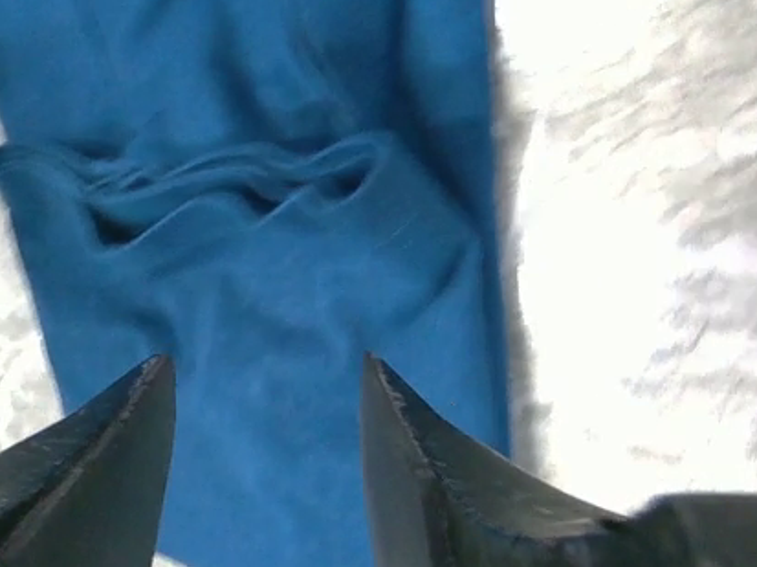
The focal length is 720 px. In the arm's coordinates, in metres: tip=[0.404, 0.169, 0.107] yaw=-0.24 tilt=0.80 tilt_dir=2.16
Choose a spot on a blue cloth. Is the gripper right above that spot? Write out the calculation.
Blue cloth: pixel (231, 41)
Spot straight below the gripper: (439, 270)
Error right in the picture ≈ -0.075 m
Error up in the picture ≈ 0.061 m
Picture right, in the arm's axes = (cos(yaw), sin(yaw)) = (cos(-0.24), sin(-0.24)) = (0.971, -0.238)
Picture up, in the arm's axes = (-sin(yaw), cos(yaw)) = (0.238, 0.971)
Move = error right × picture right + error up × picture up = -0.075 × (0.971, -0.238) + 0.061 × (0.238, 0.971) = (-0.058, 0.077) m
New position = tip + move = (0.404, 0.169) + (-0.058, 0.077) = (0.346, 0.246) m
Distance to move = √((-0.058)² + 0.077²) = 0.096 m
Lined up (within 0.02 m)? 0.096 ≥ 0.02, so no
